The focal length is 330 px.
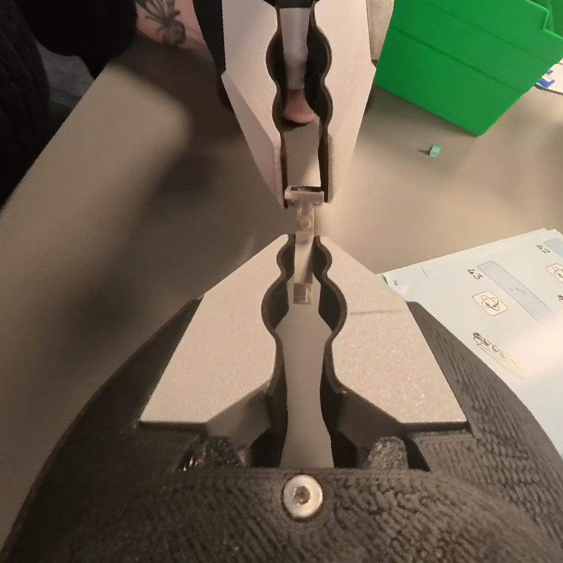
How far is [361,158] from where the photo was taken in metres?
0.253

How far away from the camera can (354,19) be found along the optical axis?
0.470ft

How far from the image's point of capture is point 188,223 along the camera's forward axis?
0.649 feet

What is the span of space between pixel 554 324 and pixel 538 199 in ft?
0.471

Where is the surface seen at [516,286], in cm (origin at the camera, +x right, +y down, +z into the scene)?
(15.4, 0.2, 20.6)

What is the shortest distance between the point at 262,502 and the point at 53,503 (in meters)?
0.034

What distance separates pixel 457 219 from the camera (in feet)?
0.793

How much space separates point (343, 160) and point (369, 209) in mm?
97

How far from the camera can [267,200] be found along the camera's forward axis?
217mm

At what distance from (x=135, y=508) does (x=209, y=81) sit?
0.288m

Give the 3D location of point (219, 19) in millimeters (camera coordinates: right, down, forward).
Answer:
(-27, -119, 147)

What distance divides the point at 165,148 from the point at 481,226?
236 mm

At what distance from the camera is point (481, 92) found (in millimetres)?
265

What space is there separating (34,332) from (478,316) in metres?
0.226

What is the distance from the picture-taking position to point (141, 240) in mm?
188

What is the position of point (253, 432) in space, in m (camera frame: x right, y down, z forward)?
(-0.006, 0.033, 0.075)

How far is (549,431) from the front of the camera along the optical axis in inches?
6.36

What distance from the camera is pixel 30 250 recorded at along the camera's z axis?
0.175 meters
